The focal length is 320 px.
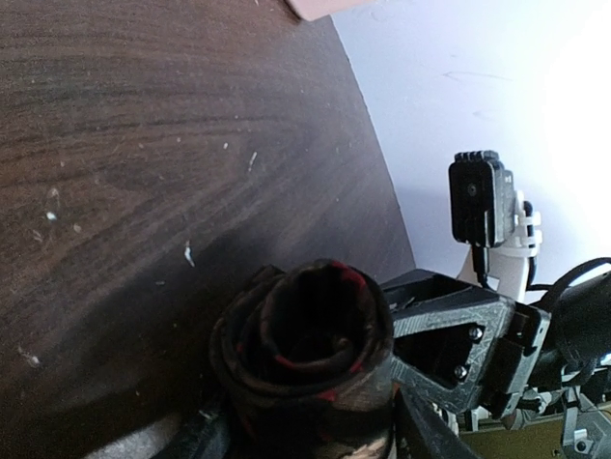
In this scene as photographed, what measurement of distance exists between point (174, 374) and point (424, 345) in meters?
0.131

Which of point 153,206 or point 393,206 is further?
point 393,206

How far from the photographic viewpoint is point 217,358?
0.258ft

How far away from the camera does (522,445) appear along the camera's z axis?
5.632ft

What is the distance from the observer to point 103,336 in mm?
71

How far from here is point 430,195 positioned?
0.491 metres

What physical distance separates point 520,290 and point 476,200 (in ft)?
0.200

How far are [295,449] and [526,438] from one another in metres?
2.813

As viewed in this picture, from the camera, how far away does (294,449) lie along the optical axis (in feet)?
0.227

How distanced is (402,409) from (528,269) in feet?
0.455

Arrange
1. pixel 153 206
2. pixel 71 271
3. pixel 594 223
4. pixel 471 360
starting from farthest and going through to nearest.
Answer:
pixel 594 223 → pixel 471 360 → pixel 153 206 → pixel 71 271

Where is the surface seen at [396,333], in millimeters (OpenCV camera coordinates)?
(38, 44, 128)

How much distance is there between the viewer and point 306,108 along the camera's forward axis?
229mm

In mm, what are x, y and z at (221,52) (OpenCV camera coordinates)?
(-43, -91, 146)

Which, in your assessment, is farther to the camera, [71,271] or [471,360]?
[471,360]

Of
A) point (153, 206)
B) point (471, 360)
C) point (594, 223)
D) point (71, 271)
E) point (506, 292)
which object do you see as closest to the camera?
point (71, 271)

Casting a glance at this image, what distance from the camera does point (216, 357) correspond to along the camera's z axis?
0.079m

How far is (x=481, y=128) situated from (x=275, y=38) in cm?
37.1

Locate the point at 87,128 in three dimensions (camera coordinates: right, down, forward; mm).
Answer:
(-64, -30, 78)

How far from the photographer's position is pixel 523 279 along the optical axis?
0.521 feet

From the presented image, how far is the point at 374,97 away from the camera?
1.559 ft

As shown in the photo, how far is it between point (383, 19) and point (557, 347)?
49.1cm

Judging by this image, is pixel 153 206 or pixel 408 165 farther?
pixel 408 165
